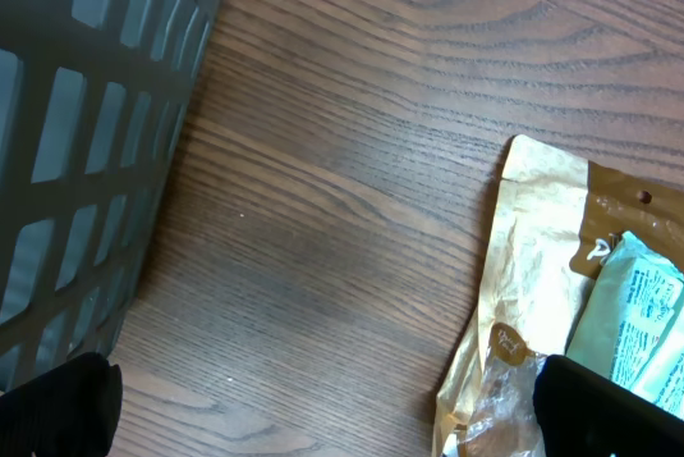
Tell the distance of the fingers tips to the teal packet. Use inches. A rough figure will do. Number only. 7
